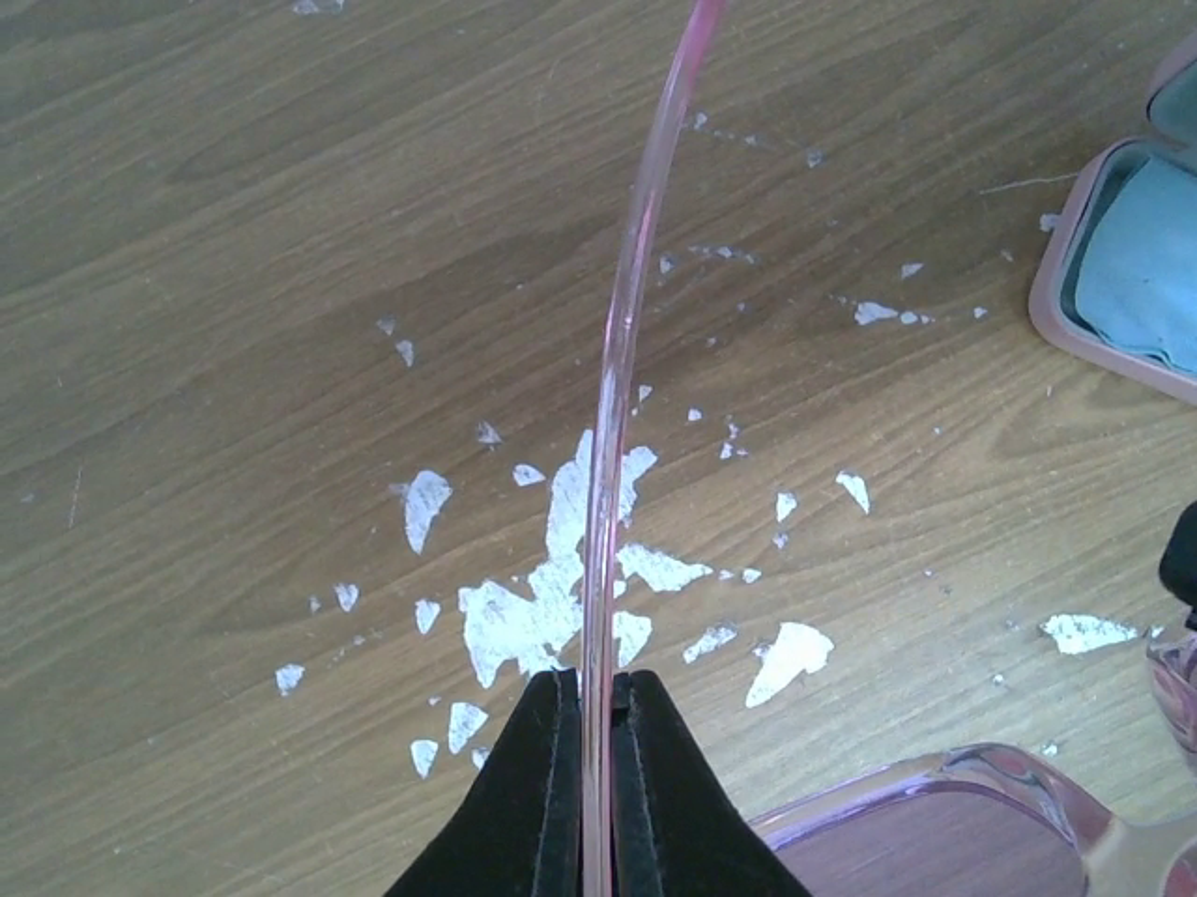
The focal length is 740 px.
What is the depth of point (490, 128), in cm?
24.7
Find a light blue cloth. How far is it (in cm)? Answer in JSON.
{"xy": [1136, 279], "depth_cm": 23.4}
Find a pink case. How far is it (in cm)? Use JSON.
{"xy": [1050, 318], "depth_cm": 22.8}
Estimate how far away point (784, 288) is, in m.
0.242
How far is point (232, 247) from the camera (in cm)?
24.8
